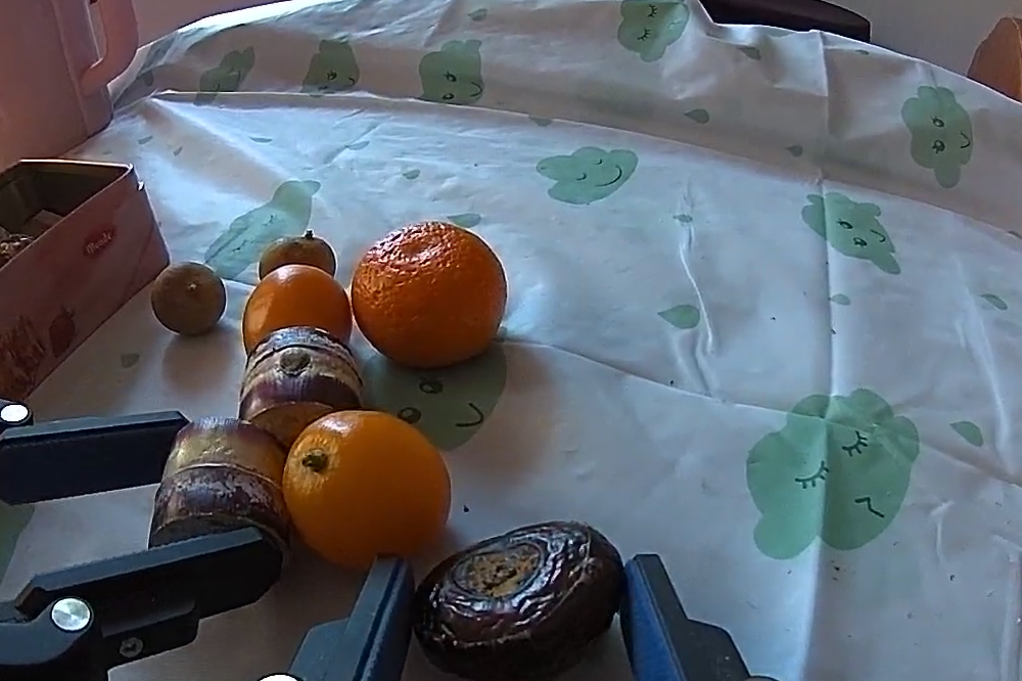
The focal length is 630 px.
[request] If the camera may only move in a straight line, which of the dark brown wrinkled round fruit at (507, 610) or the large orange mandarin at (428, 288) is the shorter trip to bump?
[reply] The dark brown wrinkled round fruit
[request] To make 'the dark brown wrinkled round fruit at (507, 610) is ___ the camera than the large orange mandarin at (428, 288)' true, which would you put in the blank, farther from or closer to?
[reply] Closer to
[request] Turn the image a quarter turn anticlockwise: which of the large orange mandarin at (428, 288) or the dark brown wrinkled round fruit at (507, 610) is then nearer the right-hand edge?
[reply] The dark brown wrinkled round fruit
